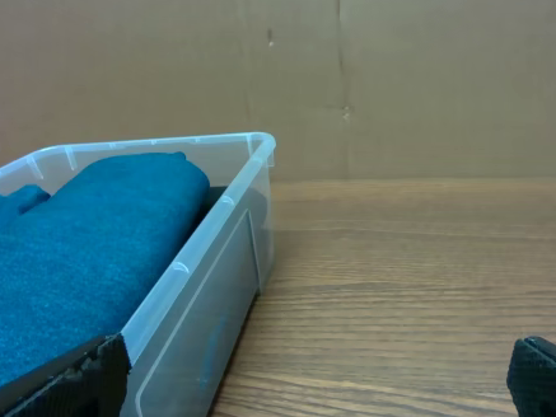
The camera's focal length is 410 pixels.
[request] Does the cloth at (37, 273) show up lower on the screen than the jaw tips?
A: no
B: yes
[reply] A
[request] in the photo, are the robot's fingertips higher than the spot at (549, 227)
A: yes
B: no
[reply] B
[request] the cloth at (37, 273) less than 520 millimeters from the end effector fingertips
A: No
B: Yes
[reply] B
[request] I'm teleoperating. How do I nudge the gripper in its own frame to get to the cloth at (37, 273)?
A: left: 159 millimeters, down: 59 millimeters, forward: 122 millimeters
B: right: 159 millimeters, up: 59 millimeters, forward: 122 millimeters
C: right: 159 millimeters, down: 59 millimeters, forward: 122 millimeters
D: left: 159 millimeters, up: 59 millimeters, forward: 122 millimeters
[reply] A
